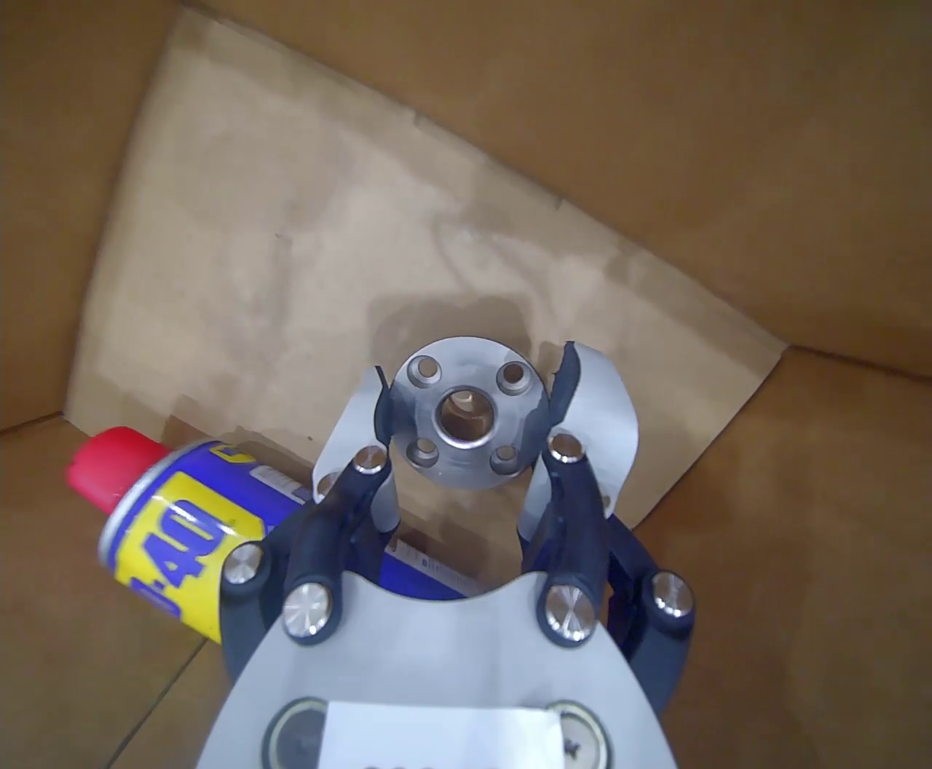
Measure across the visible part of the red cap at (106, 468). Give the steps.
Physical size ≈ 3.2 cm
Edge pixels: (81, 495), (140, 433)
Size in the image = √((140 - 81)² + (495 - 433)²) = 86 px
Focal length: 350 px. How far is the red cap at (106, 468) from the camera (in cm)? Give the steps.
Distance = focal length · physical size / size in the image = 350 · 3.2 / 86 = 13.0 cm
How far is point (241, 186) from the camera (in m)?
0.143
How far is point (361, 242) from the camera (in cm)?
14.3
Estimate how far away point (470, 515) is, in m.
0.168
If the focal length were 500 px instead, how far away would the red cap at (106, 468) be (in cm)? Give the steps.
Distance = focal length · physical size / size in the image = 500 · 3.2 / 86 = 18.6 cm
